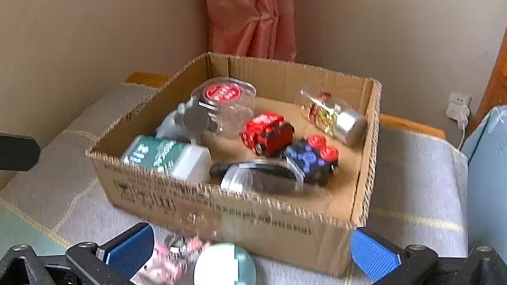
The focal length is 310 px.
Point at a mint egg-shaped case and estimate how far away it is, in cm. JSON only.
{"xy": [225, 275], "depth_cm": 23.5}
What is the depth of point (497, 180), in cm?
60.7
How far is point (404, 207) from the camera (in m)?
0.31
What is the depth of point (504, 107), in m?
0.68
